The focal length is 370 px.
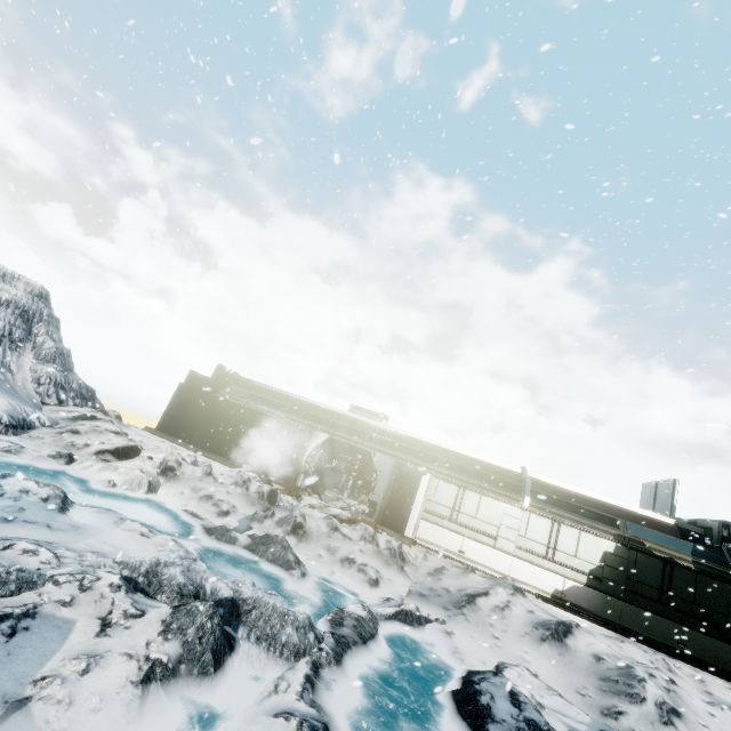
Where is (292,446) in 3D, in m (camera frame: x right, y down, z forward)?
(-3.48, 3.86, 17.52)

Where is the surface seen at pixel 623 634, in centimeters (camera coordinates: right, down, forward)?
(866, 904, 1229)

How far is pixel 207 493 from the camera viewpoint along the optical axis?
39.0ft

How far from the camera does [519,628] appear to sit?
9602 millimetres

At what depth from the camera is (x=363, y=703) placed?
5.42 meters

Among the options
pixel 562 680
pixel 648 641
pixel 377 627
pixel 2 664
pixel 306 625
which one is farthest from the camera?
pixel 648 641

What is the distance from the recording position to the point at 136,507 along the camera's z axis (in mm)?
10422

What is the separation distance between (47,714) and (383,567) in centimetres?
917

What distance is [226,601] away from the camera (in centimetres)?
574

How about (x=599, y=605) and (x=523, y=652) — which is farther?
(x=599, y=605)

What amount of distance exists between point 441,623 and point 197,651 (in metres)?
6.86

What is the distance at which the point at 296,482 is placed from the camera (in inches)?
660

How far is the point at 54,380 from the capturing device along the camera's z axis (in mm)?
16250

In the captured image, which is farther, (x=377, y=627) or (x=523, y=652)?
(x=523, y=652)

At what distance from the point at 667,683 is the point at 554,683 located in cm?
280

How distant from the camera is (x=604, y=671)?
337 inches

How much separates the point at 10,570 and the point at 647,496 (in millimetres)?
26257

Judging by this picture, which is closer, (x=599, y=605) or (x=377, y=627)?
(x=377, y=627)

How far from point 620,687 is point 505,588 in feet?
11.3

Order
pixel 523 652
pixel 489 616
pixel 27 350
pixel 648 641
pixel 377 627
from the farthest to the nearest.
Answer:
pixel 27 350
pixel 648 641
pixel 489 616
pixel 523 652
pixel 377 627

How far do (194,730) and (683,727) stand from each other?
375 inches

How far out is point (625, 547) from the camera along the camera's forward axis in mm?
13109

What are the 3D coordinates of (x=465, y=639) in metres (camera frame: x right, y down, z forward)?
(2.38, 6.52, 8.71)
